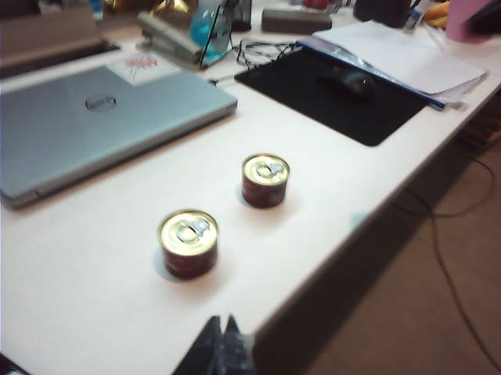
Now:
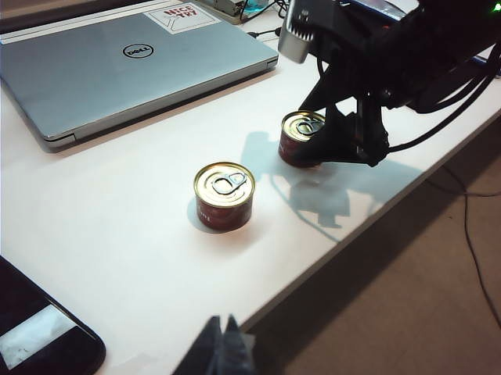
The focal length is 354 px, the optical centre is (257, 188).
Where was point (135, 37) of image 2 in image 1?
[98, 90]
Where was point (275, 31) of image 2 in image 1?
[233, 77]
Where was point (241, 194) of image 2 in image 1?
[205, 241]
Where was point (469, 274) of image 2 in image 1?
[444, 294]
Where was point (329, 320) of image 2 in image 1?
[313, 355]
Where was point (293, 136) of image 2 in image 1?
[253, 179]
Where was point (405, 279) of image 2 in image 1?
[383, 305]
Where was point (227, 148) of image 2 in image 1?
[192, 194]
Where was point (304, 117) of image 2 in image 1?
[263, 160]
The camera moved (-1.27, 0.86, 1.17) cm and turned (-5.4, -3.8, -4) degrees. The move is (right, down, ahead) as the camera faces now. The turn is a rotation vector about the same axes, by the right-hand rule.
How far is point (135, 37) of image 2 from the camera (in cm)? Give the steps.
Match in image 1: (98, 90)
Lens distortion: small
Without the rotation = (98, 90) rotated by (5.4, 3.8, 4) degrees = (129, 46)
Shift in y = 46 - 37 = 9 px, too small to triangulate
Depth ≈ 51.0 cm
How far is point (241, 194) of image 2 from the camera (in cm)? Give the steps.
Match in image 1: (205, 241)
Lens distortion: small
Without the rotation = (205, 241) rotated by (5.4, 3.8, 4) degrees = (227, 204)
Shift in x = 227 - 241 = -14 px
Pixels from centre = 227 - 257 = -30 px
Depth = (focal length * move right - pixels from centre * move ahead) / shift = (354 * (-1.27) - (-30) * 1.17) / (-14) = (-449.58 - (-35.1)) / (-14) = -414.48 / (-14) = 29.6 cm
